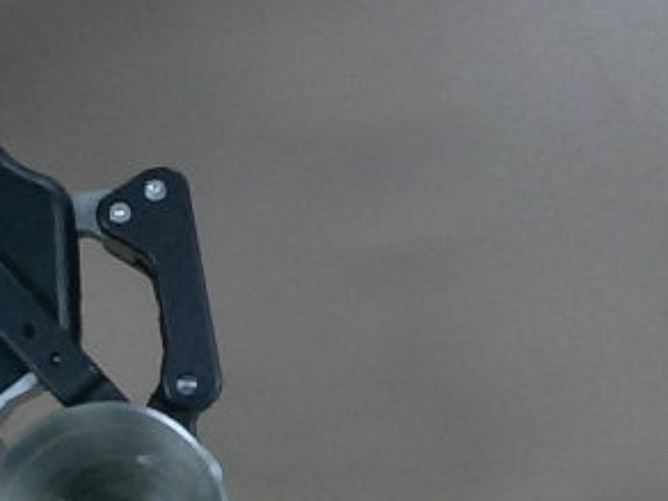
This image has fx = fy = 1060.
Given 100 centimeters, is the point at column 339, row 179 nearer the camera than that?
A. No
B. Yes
B. Yes

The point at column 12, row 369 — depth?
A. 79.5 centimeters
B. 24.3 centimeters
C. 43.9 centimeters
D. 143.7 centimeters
B. 24.3 centimeters

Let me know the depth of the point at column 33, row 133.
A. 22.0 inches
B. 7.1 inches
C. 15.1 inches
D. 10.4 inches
A. 22.0 inches

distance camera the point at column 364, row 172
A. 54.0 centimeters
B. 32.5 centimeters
A. 54.0 centimeters

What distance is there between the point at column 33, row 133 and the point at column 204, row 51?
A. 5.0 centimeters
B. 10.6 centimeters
B. 10.6 centimeters

